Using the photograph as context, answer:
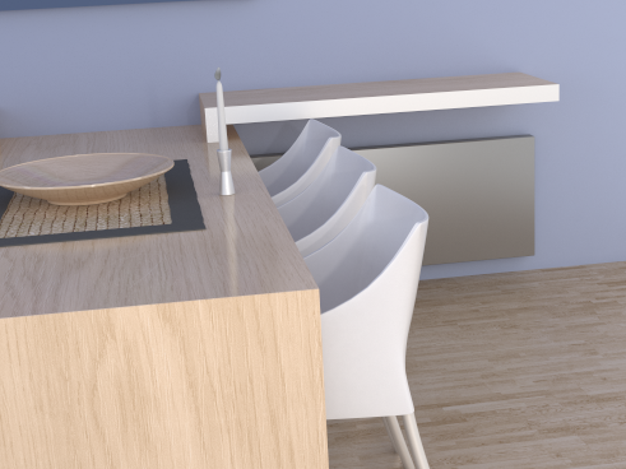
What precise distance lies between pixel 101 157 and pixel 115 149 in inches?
23.1

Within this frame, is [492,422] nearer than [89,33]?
Yes

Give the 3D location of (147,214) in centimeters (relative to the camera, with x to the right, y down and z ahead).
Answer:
(-43, -5, 293)

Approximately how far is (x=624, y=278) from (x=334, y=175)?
1752 millimetres

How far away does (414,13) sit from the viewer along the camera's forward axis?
14.7 ft

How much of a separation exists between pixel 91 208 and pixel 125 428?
95cm

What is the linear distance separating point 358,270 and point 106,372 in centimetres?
84

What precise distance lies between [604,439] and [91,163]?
1681mm

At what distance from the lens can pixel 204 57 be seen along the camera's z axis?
14.4 ft

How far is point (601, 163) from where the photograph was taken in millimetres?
4725

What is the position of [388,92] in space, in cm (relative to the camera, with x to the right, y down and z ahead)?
(28, -52, 415)

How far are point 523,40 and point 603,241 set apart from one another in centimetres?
94

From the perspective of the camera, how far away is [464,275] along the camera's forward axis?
15.6 feet

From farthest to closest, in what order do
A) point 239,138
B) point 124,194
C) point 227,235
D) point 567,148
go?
point 567,148
point 239,138
point 124,194
point 227,235

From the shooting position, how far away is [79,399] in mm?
2199

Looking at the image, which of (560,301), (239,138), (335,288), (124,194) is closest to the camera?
(335,288)

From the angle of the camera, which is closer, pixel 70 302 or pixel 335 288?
pixel 70 302

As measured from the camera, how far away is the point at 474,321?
4.17m

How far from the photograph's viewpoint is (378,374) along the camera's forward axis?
8.02 feet

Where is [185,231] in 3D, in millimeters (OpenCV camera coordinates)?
(-307, -7, 2737)

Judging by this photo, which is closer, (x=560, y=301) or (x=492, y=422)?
(x=492, y=422)

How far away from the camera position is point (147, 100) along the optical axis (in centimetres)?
440

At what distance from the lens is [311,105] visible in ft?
13.2
